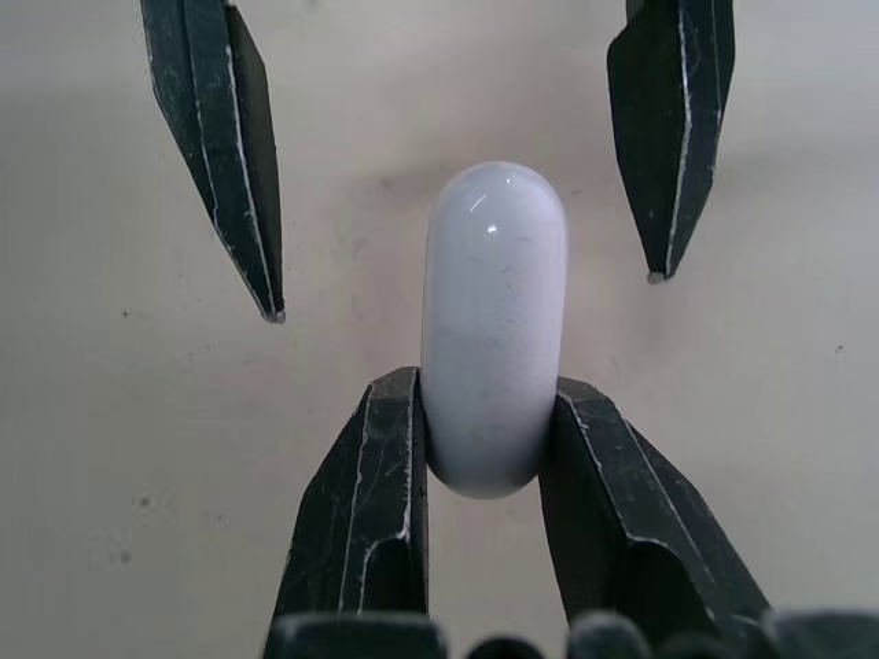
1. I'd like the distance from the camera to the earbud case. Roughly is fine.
It's about 0.07 metres away.
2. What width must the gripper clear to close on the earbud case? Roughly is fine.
About 0.02 metres.
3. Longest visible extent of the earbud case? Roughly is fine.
I'd put the earbud case at 0.05 metres.
